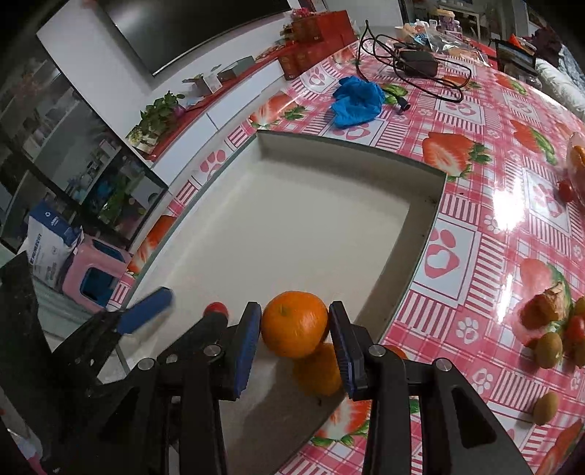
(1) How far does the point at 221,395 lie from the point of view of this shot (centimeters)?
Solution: 6.2
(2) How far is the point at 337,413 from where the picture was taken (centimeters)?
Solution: 11.9
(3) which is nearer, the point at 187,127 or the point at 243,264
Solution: point at 243,264
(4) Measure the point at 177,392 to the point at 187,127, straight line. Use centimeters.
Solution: 157.4
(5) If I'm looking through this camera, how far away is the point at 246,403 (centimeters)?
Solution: 13.6
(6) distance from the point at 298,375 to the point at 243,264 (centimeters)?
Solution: 11.0
